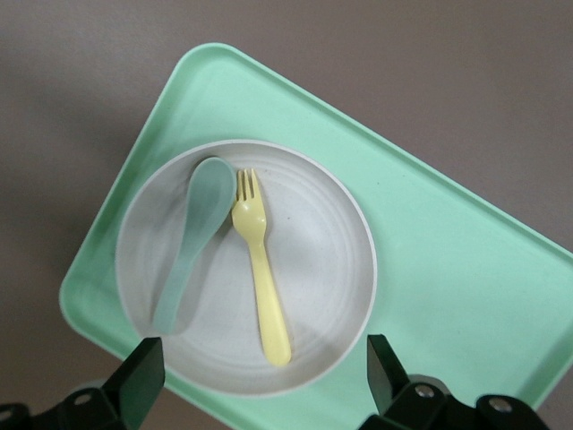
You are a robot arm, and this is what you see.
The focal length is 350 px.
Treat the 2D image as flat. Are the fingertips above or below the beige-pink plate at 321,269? Below
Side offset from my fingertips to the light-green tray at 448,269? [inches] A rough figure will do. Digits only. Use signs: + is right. +5
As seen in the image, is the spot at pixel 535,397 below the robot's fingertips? Yes
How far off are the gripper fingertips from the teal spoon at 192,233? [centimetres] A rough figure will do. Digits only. 12
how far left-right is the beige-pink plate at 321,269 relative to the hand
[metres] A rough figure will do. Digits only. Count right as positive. +0.04
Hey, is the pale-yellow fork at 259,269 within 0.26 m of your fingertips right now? Yes
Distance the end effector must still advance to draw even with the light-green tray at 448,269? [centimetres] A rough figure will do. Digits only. 11
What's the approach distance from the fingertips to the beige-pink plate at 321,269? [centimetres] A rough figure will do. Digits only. 11
